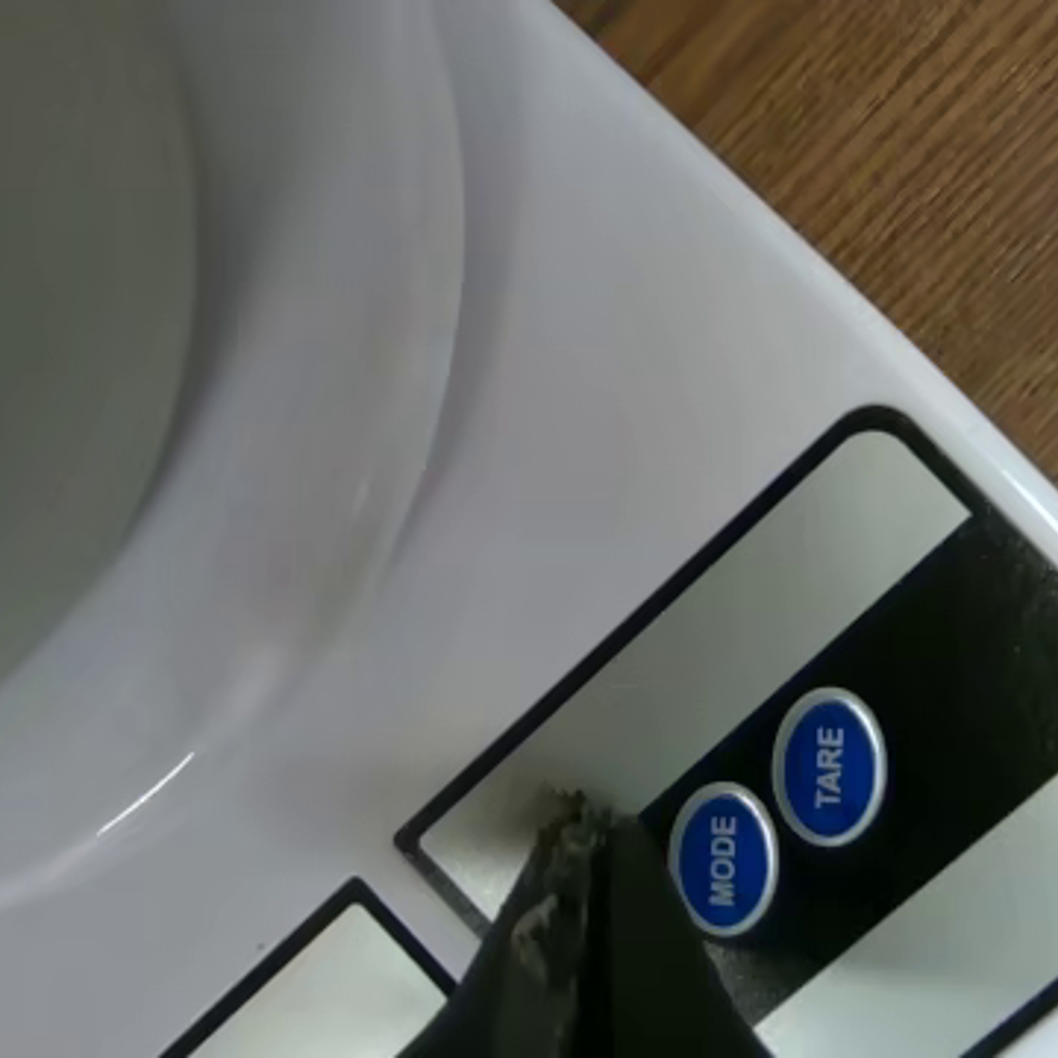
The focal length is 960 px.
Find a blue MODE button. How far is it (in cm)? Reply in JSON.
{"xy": [721, 850], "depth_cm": 9.6}
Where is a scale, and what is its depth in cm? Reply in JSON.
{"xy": [736, 527], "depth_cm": 9.6}
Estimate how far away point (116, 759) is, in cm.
9.1
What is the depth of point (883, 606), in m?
0.094
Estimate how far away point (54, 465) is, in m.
0.089
